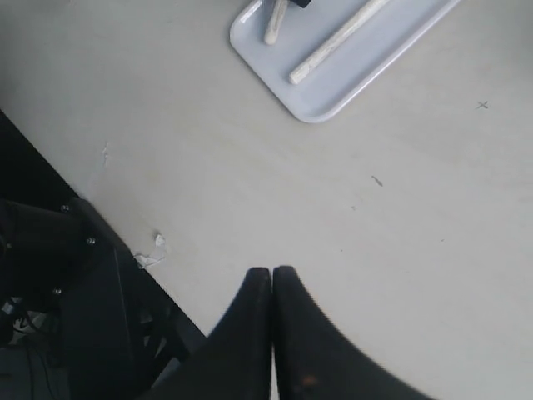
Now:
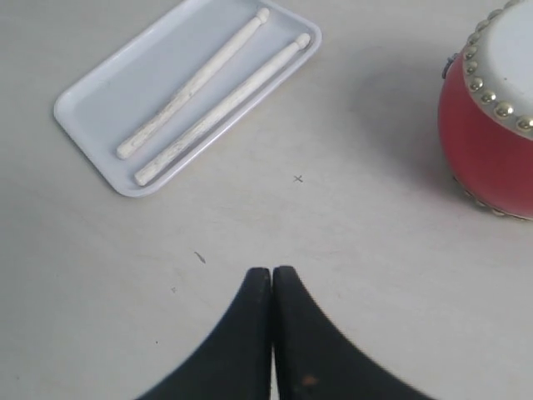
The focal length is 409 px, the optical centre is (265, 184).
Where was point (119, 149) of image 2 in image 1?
[291, 76]
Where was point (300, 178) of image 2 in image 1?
[485, 105]
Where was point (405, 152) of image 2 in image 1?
out of view
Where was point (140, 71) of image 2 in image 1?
out of view
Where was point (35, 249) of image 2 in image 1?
[230, 166]
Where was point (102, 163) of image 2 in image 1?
[279, 90]
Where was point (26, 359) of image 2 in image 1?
[235, 252]
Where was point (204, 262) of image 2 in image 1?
[381, 185]
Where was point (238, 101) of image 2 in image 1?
[414, 20]
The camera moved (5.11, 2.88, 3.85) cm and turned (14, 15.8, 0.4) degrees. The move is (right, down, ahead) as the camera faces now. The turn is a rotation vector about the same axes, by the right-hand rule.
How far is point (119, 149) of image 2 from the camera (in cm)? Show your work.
In image 1: (291, 76)
Lens distortion: small
Without the rotation = (291, 76) rotated by (-14, -15.8, -0.4) degrees = (177, 178)
Disparity in x = 177 - 119 = 58 px
Pixels from centre = 177 - 265 = -88 px
Depth = (focal length · move right - pixels from centre · move ahead) / disparity = (409 · 5.11 - (-88) · 3.85) / 58 = (2089.99 - (-338.8)) / 58 = 2428.79 / 58 = 41.9 cm
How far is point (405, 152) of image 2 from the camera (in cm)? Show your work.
In image 1: out of view, so can't triangulate
Depth by eye ≈ 34.3 cm
